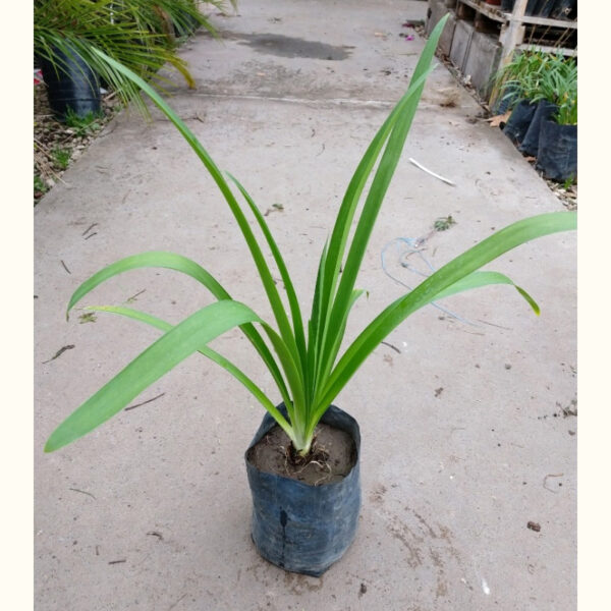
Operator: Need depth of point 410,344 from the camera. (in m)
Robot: About 1.490 m from the camera.
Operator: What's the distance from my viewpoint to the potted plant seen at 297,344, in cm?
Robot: Roughly 99.9 cm from the viewpoint.
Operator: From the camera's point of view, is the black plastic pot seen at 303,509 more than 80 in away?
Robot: no
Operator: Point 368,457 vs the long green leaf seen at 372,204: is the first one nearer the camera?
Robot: no
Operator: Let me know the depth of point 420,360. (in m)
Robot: 1.454 m.
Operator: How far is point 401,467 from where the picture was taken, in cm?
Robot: Looks like 126.0 cm.
